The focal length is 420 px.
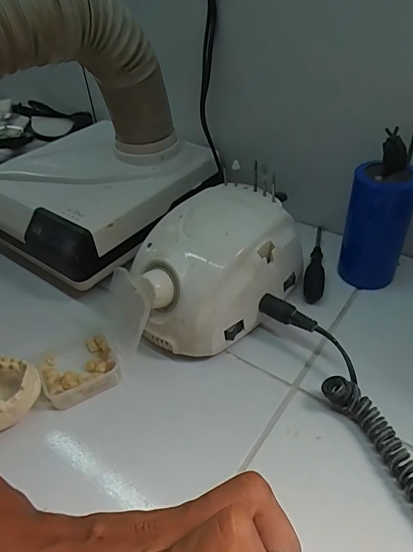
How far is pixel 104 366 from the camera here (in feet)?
1.039

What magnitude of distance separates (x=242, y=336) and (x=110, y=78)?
9.25 inches

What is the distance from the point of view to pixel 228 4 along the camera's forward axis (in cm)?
38.2

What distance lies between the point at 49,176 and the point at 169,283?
0.191 meters

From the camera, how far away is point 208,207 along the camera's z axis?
0.341 m

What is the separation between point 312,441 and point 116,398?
0.467 ft

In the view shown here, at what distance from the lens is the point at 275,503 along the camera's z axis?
18.6 cm

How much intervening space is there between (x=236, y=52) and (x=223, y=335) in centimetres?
29.7

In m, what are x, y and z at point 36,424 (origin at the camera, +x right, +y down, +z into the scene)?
(-0.120, 0.104, 0.292)

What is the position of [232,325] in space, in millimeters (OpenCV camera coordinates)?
(20, 37, 313)

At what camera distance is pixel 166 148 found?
0.417 m

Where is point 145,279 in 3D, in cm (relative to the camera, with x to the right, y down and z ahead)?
(-4.3, 0.2, 29.7)

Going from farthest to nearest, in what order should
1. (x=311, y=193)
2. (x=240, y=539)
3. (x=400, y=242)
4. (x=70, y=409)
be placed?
1. (x=311, y=193)
2. (x=400, y=242)
3. (x=70, y=409)
4. (x=240, y=539)

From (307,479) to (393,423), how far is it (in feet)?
0.228

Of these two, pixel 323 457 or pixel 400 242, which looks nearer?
pixel 323 457

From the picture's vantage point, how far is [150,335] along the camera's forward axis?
12.72 inches

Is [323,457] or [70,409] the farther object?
[70,409]

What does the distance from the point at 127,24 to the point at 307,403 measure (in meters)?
0.321

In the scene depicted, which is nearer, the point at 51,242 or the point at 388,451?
the point at 388,451

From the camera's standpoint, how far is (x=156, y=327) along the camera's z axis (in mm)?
314

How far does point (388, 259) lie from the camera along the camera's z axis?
360 mm

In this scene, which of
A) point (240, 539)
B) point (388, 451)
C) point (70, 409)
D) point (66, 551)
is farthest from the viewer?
point (70, 409)

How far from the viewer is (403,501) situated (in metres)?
0.240
